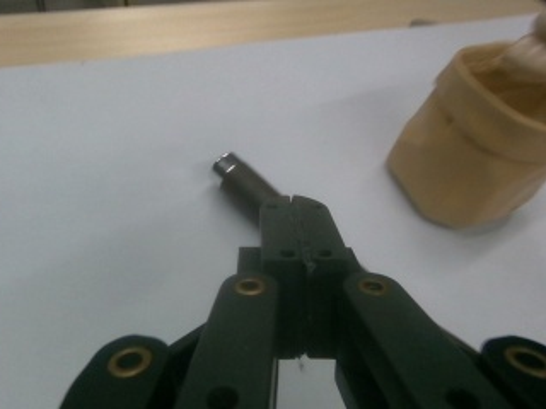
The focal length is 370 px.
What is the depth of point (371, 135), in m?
0.245
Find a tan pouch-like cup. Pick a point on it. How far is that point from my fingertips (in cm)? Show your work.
Where the fingertips would meet: pixel (286, 229), depth ≈ 11.4 cm
Tan pouch-like cup: pixel (497, 130), depth ≈ 15.5 cm
Ahead = object depth - fingertip depth = 15.5 - 11.4 = 4.1 cm
Right of the fingertips ≈ 9.2 cm
Down from the fingertips ≈ -3.9 cm
Distance = sqrt(ahead^2 + right^2 + down^2) = sqrt(4.1^2 + 9.2^2 + (-3.9)^2) = 10.8 cm
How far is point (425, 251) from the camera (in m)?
0.198
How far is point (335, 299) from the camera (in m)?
0.077
